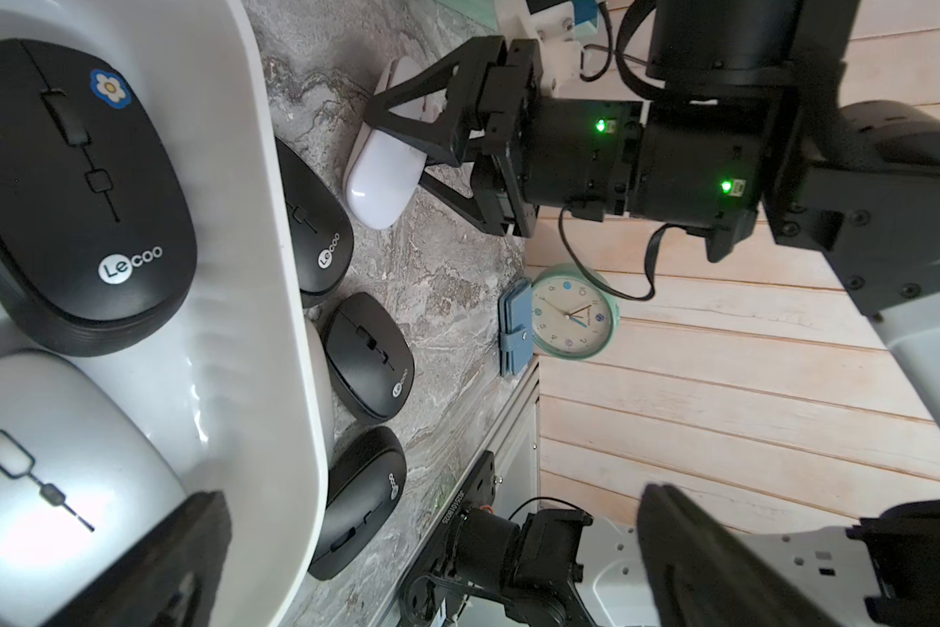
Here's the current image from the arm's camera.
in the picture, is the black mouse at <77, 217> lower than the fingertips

no

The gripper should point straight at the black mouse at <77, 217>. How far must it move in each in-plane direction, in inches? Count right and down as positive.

-4.4, -1.4

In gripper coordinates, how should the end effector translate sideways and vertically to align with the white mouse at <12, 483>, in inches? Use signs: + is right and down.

-5.0, 1.1

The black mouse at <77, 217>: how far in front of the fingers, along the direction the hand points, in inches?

2.6

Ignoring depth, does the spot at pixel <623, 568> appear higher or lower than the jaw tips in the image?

lower

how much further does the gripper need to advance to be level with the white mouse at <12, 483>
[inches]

1.0

